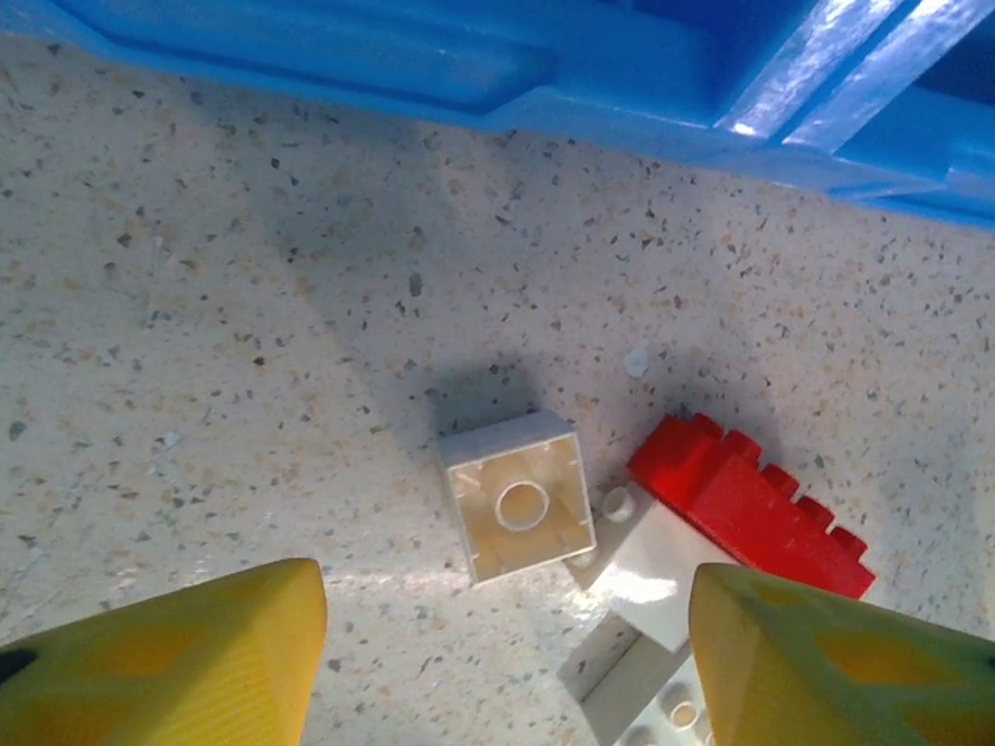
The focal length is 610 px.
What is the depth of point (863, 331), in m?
0.182
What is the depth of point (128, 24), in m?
0.093
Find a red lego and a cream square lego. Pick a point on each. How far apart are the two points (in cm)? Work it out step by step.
Red lego: pixel (750, 510), depth ≈ 14.8 cm
Cream square lego: pixel (515, 498), depth ≈ 14.2 cm
Difference across the image ≈ 5.8 cm
Depth difference = 14.8 − 14.2 = 0.6 cm
Distance = √(difference across the image² + depth difference²) = √(5.8² + 0.6²) = 5.8 cm
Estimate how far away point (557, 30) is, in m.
0.092
